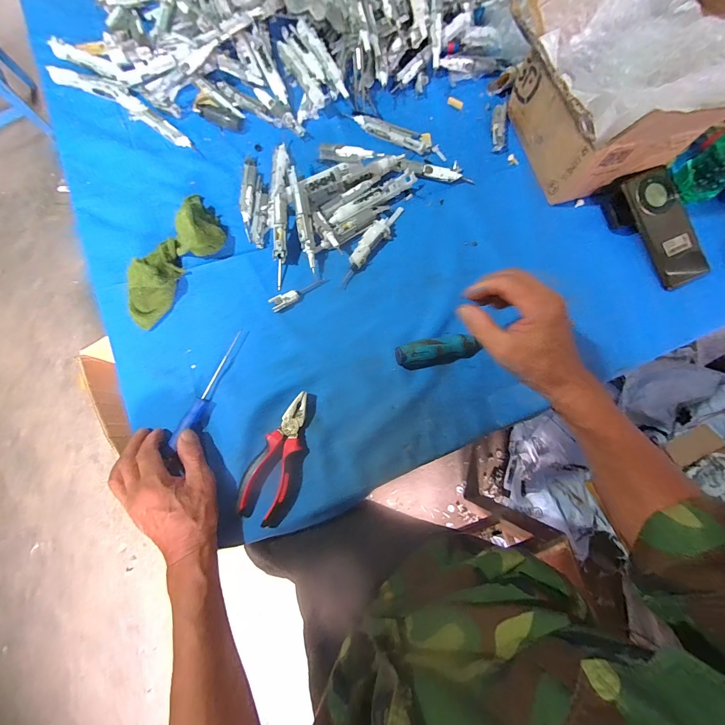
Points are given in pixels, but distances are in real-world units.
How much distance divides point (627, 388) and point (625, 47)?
0.802m

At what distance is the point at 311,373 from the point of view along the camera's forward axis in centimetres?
43.5

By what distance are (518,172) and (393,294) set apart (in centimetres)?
28.4

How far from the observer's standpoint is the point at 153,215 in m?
0.491

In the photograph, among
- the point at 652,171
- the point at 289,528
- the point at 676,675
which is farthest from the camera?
the point at 652,171

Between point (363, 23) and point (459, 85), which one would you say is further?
point (459, 85)

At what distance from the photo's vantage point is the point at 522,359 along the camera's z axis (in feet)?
1.024

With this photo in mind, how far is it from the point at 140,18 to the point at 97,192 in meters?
0.315

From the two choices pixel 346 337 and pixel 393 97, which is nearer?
pixel 346 337

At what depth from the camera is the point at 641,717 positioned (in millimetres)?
193

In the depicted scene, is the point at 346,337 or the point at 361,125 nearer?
the point at 346,337

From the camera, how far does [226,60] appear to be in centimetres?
51.4

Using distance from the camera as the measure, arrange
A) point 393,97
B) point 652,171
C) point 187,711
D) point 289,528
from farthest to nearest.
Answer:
point 393,97 → point 652,171 → point 289,528 → point 187,711

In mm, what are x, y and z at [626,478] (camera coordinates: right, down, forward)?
(249, 109, 308)

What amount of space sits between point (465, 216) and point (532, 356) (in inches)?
11.07

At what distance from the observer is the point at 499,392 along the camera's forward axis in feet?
1.382

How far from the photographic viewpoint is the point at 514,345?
1.028 feet

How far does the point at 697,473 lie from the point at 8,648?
1864mm

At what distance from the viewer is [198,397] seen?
0.417m

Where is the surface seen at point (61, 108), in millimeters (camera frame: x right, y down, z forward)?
(-486, -409, 527)

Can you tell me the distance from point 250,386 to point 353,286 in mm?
196

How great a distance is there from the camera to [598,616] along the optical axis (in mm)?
549

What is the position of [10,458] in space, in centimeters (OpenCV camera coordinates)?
(-107.9, 29.4, 100.1)
